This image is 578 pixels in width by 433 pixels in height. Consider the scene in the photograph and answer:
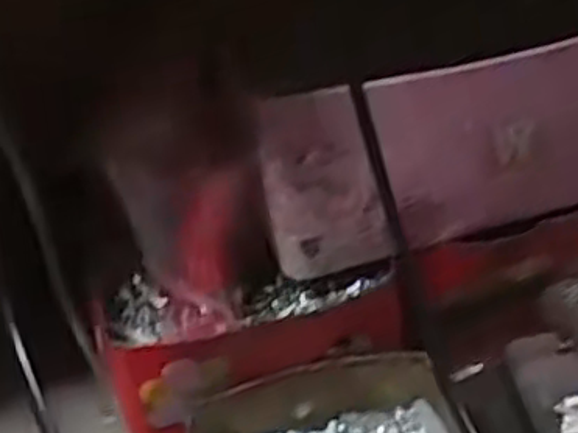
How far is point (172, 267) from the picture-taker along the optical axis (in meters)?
0.413

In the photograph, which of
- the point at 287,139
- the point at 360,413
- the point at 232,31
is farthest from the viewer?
the point at 232,31

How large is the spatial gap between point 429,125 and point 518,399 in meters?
0.146

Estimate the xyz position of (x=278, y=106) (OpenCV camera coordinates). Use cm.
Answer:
(-0.4, -4.3, 36.9)

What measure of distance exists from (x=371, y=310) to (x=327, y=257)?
33mm

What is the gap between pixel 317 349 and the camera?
40.6 centimetres

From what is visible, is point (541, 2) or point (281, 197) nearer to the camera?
point (281, 197)

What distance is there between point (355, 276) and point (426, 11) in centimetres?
17.7

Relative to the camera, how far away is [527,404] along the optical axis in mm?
422

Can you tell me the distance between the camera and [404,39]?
20.05 inches

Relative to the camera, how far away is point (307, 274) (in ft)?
1.325

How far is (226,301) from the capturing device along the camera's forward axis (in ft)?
1.348

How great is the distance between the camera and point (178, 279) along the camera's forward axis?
1.353 feet

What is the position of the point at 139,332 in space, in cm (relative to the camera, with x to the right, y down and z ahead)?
(-6.7, 5.2, 42.5)

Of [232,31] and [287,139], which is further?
[232,31]

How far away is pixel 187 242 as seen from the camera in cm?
41.0

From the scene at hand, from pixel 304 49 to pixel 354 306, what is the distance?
0.134 m

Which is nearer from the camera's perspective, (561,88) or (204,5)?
(561,88)

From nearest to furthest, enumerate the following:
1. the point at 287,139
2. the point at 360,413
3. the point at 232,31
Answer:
the point at 287,139 < the point at 360,413 < the point at 232,31

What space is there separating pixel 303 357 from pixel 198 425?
0.053 metres

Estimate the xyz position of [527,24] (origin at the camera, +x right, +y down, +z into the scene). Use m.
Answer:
(0.130, -0.106, 0.502)

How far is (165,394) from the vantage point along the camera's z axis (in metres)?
0.395

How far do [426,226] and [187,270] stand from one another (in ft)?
0.347
